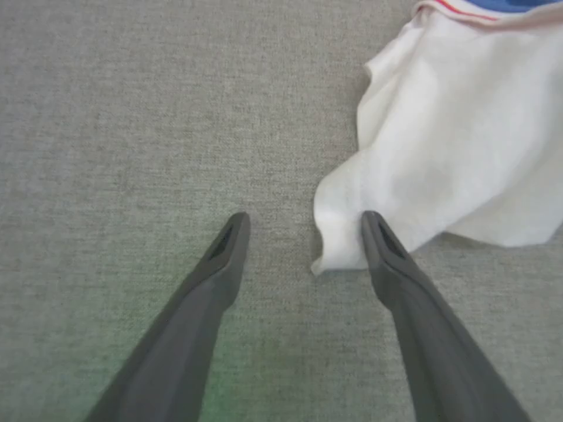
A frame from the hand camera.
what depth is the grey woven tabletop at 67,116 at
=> 11.7 centimetres.
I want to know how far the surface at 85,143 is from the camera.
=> 11.5 centimetres.
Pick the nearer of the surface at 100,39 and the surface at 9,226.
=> The surface at 9,226.
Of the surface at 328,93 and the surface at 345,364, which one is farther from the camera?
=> The surface at 328,93.
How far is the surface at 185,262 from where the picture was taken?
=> 10.6 centimetres.
